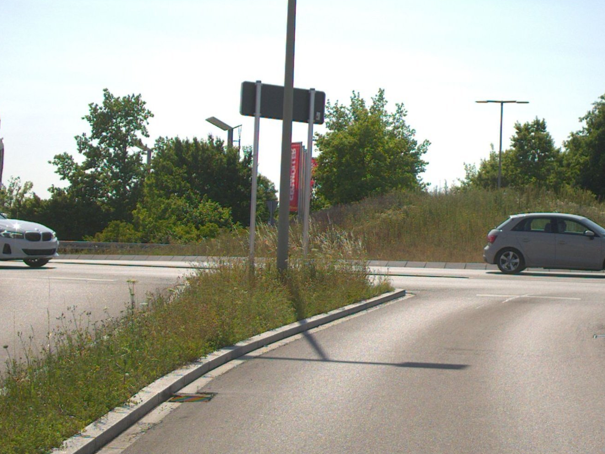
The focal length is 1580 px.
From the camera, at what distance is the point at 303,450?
921cm

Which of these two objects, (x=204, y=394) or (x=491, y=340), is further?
(x=491, y=340)

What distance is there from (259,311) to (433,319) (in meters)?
3.25

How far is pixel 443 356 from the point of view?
14.9m

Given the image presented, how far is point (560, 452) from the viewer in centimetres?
931

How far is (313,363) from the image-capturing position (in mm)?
14036

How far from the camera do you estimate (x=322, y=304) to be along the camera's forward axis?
1854 centimetres

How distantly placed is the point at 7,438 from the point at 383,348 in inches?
277

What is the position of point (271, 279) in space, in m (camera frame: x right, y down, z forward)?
(-0.39, 0.65, 19.58)

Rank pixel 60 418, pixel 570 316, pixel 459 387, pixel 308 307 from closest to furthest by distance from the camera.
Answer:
pixel 60 418
pixel 459 387
pixel 308 307
pixel 570 316

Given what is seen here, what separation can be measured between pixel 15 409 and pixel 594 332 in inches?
386

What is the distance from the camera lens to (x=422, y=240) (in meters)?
47.4

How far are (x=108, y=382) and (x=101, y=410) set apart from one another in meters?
0.66

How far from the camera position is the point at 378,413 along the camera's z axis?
35.8ft

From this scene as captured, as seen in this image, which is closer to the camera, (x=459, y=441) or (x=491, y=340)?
(x=459, y=441)

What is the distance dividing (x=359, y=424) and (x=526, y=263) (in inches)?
1018

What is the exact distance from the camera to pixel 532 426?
34.1ft

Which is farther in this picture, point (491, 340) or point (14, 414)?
point (491, 340)

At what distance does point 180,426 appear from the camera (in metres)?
10.2

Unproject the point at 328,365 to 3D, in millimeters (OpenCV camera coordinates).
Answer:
(232, 1208, 13837)

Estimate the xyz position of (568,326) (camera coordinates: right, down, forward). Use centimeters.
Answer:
(310, 116, 1833)

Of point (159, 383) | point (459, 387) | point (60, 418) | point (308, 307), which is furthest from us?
point (308, 307)

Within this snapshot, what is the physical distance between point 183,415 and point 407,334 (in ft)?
22.7
